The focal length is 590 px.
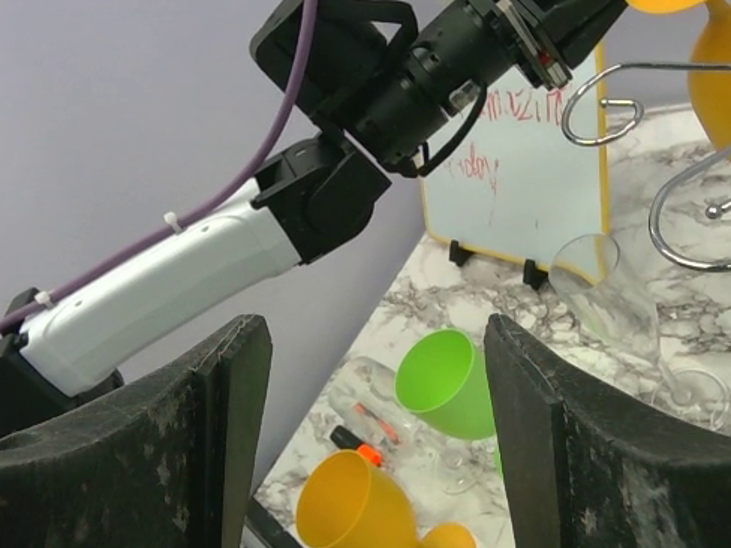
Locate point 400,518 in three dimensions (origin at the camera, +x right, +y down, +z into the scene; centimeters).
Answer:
(3.0, 20.8, 50.3)

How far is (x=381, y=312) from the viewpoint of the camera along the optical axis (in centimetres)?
91.8

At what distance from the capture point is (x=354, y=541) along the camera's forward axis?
46.8cm

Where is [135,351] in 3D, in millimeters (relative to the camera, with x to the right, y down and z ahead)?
(-153, 51, 400)

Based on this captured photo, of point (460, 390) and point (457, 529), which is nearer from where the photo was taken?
point (460, 390)

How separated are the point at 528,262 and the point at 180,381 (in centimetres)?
65.0

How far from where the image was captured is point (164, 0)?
761 millimetres

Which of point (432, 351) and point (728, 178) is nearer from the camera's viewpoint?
point (432, 351)

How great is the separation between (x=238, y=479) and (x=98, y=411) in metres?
0.042

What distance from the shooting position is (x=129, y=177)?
0.760 m

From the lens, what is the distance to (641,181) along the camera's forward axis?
70.8 cm

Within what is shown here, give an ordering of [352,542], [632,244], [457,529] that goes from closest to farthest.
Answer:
[352,542] < [457,529] < [632,244]

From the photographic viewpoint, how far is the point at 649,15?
672 mm

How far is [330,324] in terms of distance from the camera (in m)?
0.942

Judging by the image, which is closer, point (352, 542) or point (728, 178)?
point (352, 542)

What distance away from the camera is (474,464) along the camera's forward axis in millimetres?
625

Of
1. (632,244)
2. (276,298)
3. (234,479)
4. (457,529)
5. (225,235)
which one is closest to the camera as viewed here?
(234,479)

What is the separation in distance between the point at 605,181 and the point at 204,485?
1.867 ft

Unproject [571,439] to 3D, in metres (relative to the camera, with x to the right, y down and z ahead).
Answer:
(0.026, 0.021, 0.073)

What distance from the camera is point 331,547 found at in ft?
1.529

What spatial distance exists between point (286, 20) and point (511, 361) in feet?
0.937

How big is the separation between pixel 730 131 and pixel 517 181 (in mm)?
356

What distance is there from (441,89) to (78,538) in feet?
1.113
